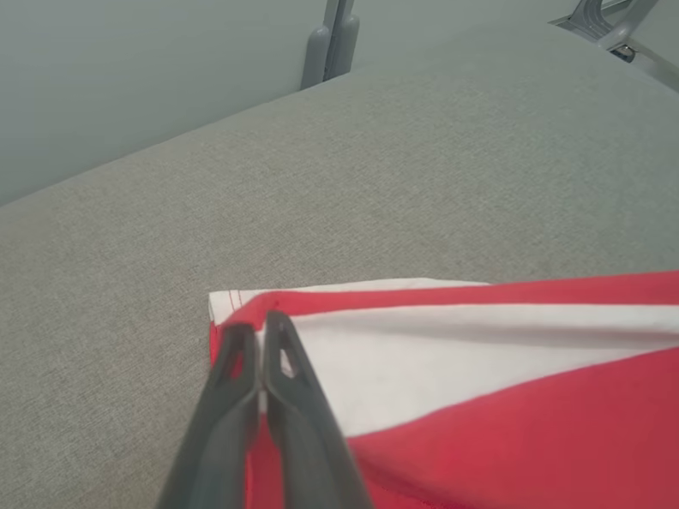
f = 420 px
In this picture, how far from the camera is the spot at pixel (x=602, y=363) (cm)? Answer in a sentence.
In camera coordinates, the spot at pixel (x=602, y=363) has a depth of 24.1cm.

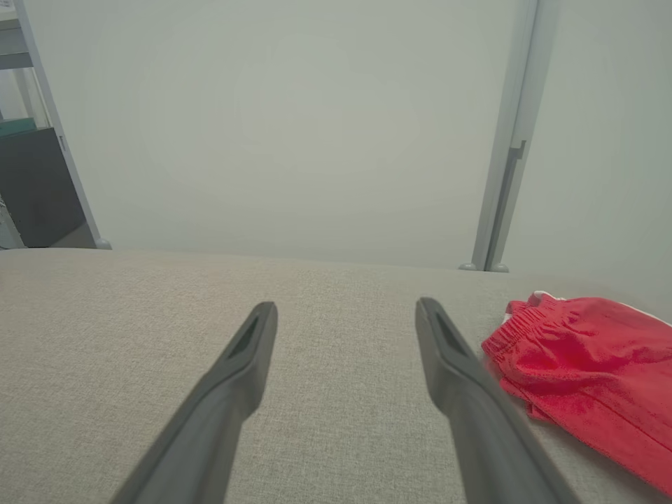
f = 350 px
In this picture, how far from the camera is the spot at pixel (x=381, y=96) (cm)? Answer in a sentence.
In camera coordinates, the spot at pixel (x=381, y=96) has a depth of 66.9cm.

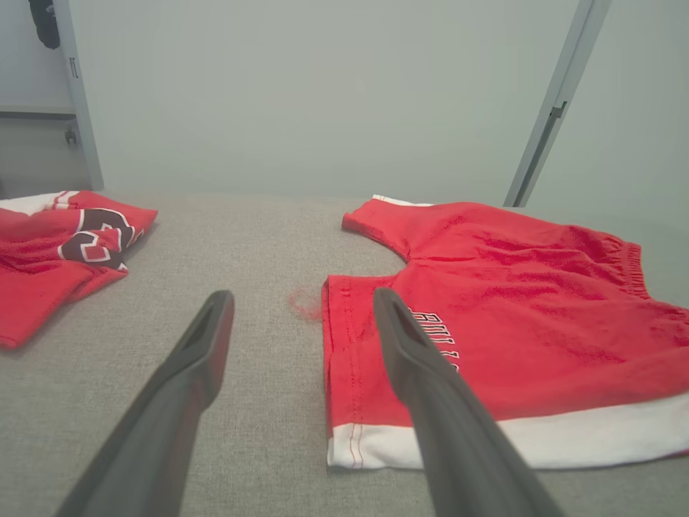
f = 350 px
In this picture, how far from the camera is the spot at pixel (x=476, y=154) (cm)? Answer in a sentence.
In camera coordinates, the spot at pixel (x=476, y=154) has a depth of 84.8cm.

